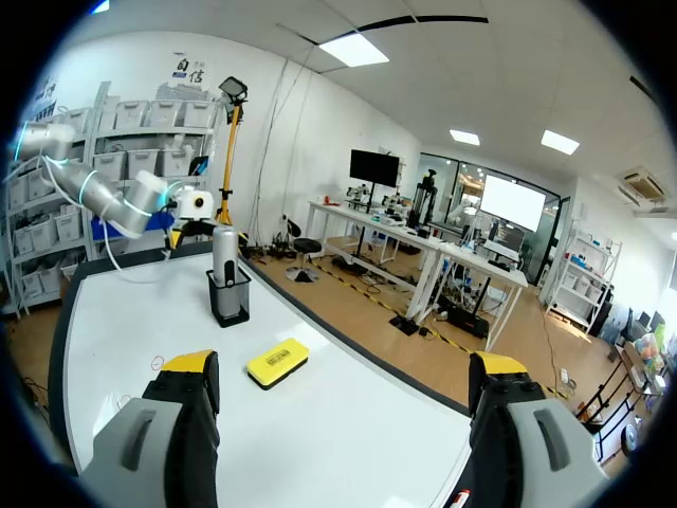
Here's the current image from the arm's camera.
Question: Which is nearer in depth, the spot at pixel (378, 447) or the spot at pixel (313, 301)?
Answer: I'd say the spot at pixel (378, 447).

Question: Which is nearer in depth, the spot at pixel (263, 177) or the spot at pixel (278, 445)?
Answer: I'd say the spot at pixel (278, 445).

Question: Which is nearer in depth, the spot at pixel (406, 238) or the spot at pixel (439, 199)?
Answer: I'd say the spot at pixel (406, 238).

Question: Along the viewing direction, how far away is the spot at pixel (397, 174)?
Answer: Approximately 2.27 m.

